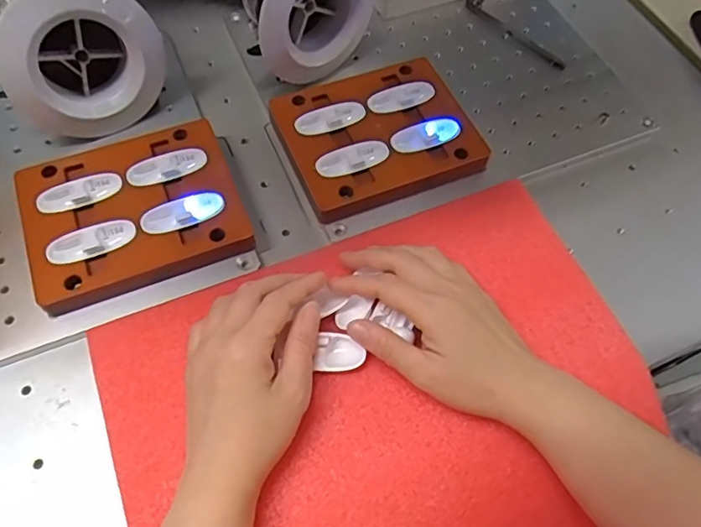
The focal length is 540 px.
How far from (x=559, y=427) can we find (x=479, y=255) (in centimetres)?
14.3

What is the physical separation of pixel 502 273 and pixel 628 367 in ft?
0.35

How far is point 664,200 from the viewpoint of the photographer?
0.45 meters

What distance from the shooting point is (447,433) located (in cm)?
34.5

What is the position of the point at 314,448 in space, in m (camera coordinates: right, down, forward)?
(-0.022, 0.115, 0.337)

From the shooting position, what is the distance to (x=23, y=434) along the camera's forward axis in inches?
13.54

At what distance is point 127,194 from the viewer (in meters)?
0.40

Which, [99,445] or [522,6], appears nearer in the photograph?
[99,445]

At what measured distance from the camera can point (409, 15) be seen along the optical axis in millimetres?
531

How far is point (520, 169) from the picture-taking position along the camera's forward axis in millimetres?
457

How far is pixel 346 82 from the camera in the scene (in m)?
0.46

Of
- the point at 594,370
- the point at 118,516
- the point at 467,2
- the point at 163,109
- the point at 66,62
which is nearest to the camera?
the point at 118,516

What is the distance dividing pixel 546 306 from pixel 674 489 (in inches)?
5.49

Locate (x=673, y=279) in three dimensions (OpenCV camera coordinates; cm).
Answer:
(27.2, 1.3, 45.4)

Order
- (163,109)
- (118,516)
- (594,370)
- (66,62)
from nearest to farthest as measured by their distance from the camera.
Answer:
(118,516)
(594,370)
(66,62)
(163,109)

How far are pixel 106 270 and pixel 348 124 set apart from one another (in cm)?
21.5

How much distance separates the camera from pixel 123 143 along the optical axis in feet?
1.39

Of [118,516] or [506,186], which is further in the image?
[506,186]

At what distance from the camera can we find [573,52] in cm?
51.6

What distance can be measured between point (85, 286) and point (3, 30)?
0.595 feet

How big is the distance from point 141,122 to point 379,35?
0.24 m

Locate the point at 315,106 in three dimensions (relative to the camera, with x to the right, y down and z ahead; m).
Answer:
(-0.029, -0.129, 0.446)

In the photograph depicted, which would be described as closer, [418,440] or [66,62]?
[418,440]
